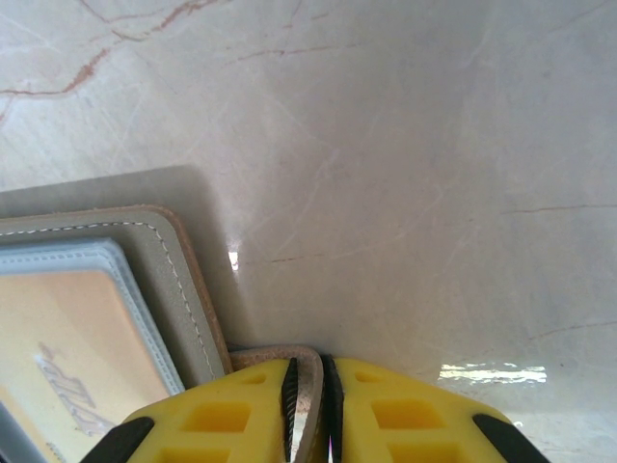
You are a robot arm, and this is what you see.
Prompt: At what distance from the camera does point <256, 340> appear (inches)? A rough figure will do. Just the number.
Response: 4

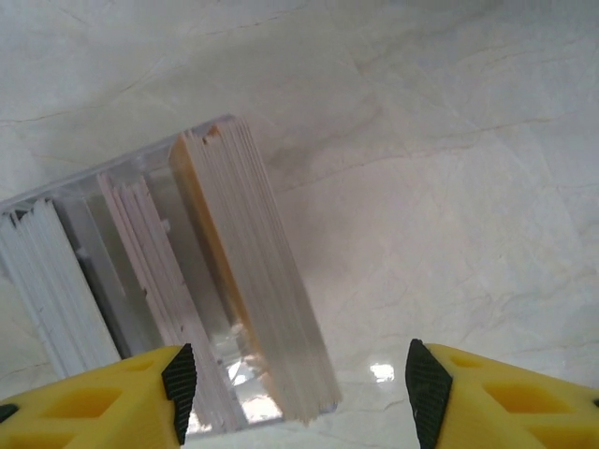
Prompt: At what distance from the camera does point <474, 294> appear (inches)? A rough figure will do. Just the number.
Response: 7

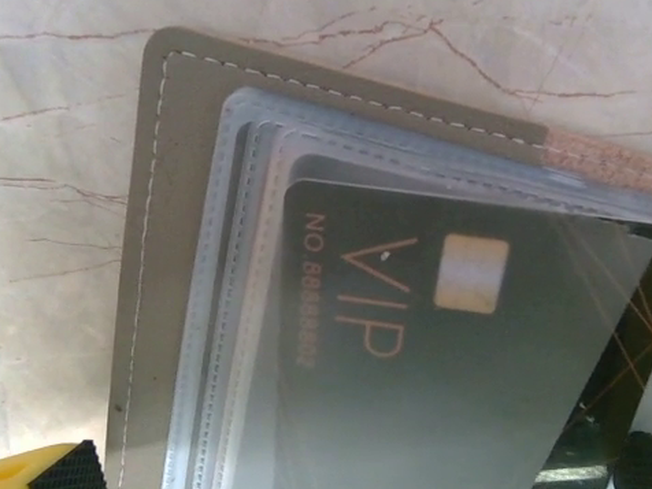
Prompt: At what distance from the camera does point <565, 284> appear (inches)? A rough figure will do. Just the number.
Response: 3

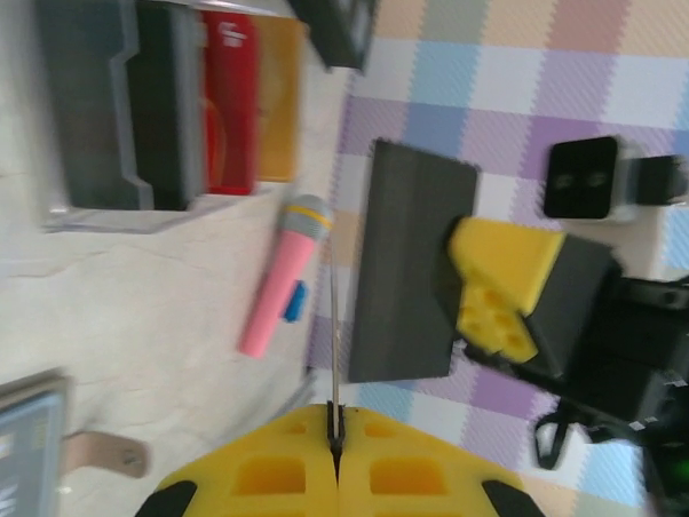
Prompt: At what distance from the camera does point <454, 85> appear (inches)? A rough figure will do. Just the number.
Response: 26

